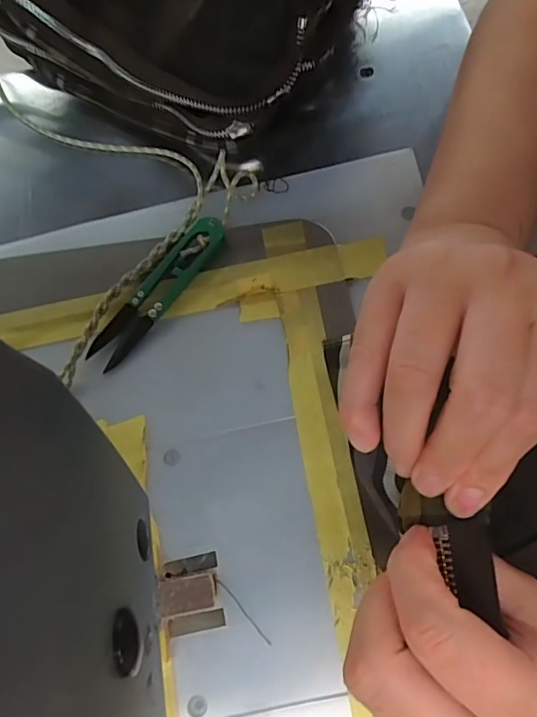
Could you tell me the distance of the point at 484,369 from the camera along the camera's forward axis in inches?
5.12

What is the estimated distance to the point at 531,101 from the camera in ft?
0.84

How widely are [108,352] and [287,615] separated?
17.2 cm

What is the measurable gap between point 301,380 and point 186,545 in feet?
0.33

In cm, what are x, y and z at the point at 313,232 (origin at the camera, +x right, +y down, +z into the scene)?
(2.9, -7.3, 29.8)

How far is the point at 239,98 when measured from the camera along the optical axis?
0.29 meters

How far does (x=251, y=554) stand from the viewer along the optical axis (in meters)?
0.24

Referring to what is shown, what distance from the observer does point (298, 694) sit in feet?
0.69

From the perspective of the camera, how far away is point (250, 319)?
28.6 cm

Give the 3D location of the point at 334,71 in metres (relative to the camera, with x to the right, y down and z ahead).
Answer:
(0.048, -0.193, 0.351)

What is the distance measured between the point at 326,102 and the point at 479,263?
0.25 meters

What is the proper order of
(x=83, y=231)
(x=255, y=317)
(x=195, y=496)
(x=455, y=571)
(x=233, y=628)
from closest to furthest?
(x=455, y=571)
(x=233, y=628)
(x=195, y=496)
(x=255, y=317)
(x=83, y=231)

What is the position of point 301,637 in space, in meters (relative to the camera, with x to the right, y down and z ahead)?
(0.016, 0.131, 0.218)

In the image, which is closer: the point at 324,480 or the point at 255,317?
the point at 324,480

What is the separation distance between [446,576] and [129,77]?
1.065 ft

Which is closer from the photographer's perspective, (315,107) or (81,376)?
(81,376)

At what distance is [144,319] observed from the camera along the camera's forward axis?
294 millimetres

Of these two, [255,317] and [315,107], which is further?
[315,107]

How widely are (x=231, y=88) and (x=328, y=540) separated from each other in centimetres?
24.7

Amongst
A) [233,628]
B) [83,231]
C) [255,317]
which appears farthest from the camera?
[83,231]

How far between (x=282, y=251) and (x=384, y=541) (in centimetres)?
17.2

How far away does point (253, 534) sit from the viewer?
24.0 centimetres

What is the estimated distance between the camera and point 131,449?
10.52 inches
